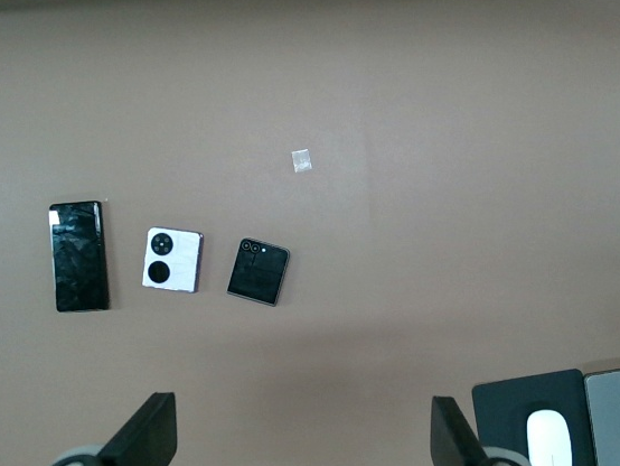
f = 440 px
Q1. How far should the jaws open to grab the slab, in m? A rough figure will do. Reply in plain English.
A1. About 0.07 metres, judging by the image.

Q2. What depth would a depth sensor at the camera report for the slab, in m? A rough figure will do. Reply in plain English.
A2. Roughly 0.62 metres.

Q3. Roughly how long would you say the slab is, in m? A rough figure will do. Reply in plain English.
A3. It's about 0.15 metres long.

